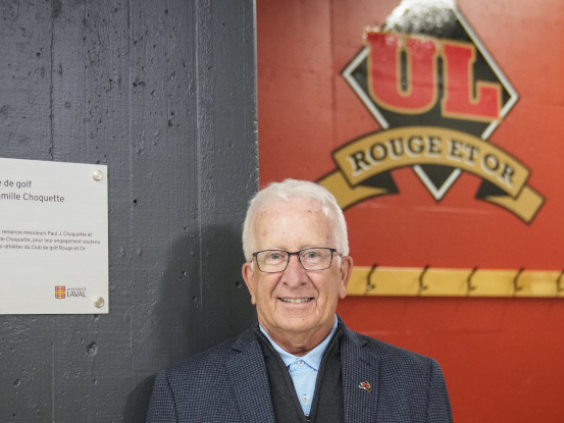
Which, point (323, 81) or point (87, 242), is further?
point (323, 81)

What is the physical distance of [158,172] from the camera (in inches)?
66.8

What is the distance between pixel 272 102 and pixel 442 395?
1543mm

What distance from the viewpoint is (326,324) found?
1664 mm

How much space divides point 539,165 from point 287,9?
4.32 ft

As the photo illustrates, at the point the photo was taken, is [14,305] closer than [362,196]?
Yes

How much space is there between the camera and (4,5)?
158 centimetres

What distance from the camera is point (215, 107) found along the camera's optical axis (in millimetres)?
1780

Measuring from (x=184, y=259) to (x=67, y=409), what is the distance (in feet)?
1.30

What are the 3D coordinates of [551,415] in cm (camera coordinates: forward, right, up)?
(329, 116, -88)

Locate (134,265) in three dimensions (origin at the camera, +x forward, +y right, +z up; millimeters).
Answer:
(1650, -316, -116)

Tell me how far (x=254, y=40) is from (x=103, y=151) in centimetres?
47

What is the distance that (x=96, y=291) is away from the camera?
1599mm

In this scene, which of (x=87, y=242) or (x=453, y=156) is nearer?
(x=87, y=242)

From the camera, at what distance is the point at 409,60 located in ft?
10.4

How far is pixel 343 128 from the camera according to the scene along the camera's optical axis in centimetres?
303

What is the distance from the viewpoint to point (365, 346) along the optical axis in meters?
1.71

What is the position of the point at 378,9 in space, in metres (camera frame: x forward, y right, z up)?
(3.14, 0.39, 0.81)

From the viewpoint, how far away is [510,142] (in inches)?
132

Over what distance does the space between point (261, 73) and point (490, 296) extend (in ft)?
4.31

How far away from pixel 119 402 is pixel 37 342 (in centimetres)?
21
